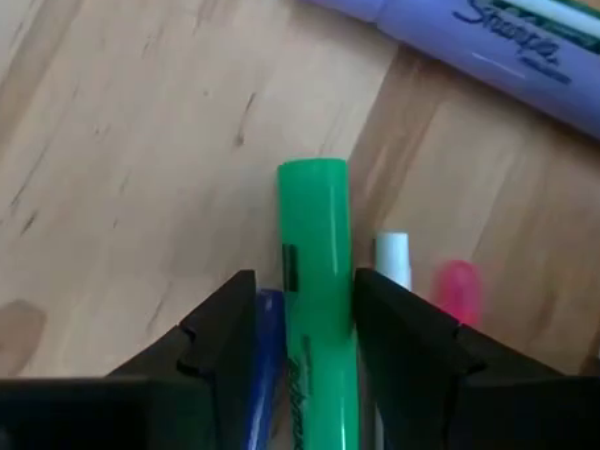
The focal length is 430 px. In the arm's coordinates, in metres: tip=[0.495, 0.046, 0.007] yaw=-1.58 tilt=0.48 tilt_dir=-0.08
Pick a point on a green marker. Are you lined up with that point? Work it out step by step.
Green marker: pixel (311, 178)
Spot straight below the gripper: (311, 286)
Gap right in the image ~ -0.002 m
Gap up in the image ~ 0.024 m
Image right, in the arm's axes = (cos(yaw), sin(yaw)) = (cos(-1.58), sin(-1.58)) = (-0.009, -1.000)
Image up, in the arm's axes = (-sin(yaw), cos(yaw)) = (1.000, -0.009)
Move = gap right * image right + gap up * image up = -0.002 * (-0.009, -1.000) + 0.024 * (1.000, -0.009) = (0.024, 0.002) m
New position = tip + move = (0.495, 0.046) + (0.024, 0.002) = (0.519, 0.048) m
Distance to move = sqrt(0.024**2 + 0.002**2) = 0.024 m
Lined up (within 0.02 m)? 0.024 >= 0.02, so no
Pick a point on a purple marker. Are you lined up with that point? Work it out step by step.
Purple marker: pixel (467, 28)
Spot straight below the gripper: (311, 286)
Gap right in the image ~ 0.037 m
Gap up in the image ~ 0.062 m
Image right, in the arm's axes = (cos(yaw), sin(yaw)) = (cos(-1.58), sin(-1.58)) = (-0.009, -1.000)
Image up, in the arm's axes = (-sin(yaw), cos(yaw)) = (1.000, -0.009)
Move = gap right * image right + gap up * image up = 0.037 * (-0.009, -1.000) + 0.062 * (1.000, -0.009) = (0.062, -0.038) m
New position = tip + move = (0.495, 0.046) + (0.062, -0.038) = (0.557, 0.008) m
Distance to move = sqrt(0.062**2 + (-0.038)**2) = 0.073 m
Lined up (within 0.02 m)? 0.073 >= 0.02, so no
